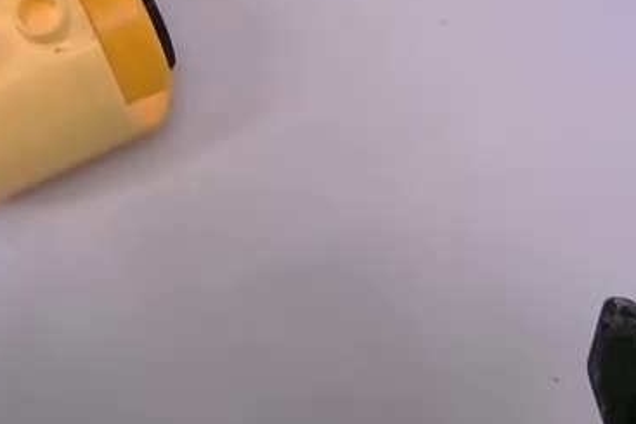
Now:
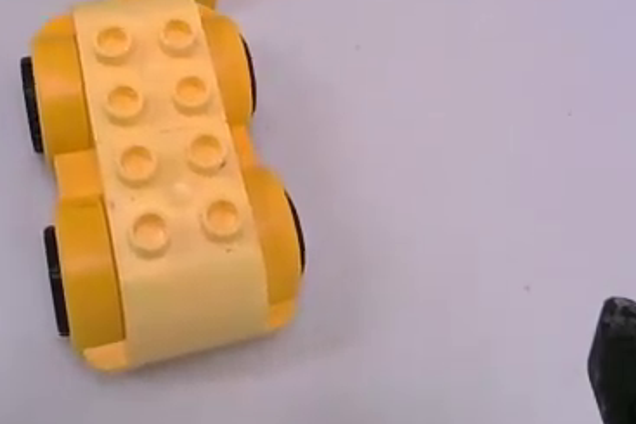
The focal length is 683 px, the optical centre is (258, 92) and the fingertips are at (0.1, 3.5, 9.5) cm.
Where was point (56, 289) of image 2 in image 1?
out of view
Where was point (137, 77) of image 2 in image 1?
out of view
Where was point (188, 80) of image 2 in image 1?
out of view
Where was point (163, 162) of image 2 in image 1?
out of view
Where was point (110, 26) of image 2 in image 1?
out of view
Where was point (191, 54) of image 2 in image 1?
out of view
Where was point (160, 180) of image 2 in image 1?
out of view
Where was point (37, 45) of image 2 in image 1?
out of view
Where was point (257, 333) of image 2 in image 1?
[129, 135]
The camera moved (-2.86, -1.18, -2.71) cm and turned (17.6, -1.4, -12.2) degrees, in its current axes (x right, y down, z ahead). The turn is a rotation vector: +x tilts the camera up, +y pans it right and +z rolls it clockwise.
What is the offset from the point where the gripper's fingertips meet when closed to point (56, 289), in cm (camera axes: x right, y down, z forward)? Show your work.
Match in image 1: out of view, so can't triangulate
Depth by eye: about 15.0 cm
Right of the camera = (x - centre x) * depth / focal length = (56 - 258) * 15.0 / 683 = -4.4 cm
Down from the camera = (y - centre y) * depth / focal length = (289 - 92) * 15.0 / 683 = 4.3 cm
From the fingertips = (right, down, depth) - fingertips = (-4.4, 4.3, 15.0) - (0.1, 3.5, 9.5) = (-4.5, 0.8, 5.5) cm
Between the fingers? no
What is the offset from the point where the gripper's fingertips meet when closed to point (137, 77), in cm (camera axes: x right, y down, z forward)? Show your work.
Match in image 1: out of view, so can't triangulate
Depth by eye: about 16.4 cm
Right of the camera = (x - centre x) * depth / focal length = (137 - 258) * 16.4 / 683 = -2.9 cm
Down from the camera = (y - centre y) * depth / focal length = (77 - 92) * 16.4 / 683 = -0.4 cm
From the fingertips = (right, down, depth) - fingertips = (-2.9, -0.4, 16.4) - (0.1, 3.5, 9.5) = (-3.0, -3.9, 6.9) cm
Between the fingers? no
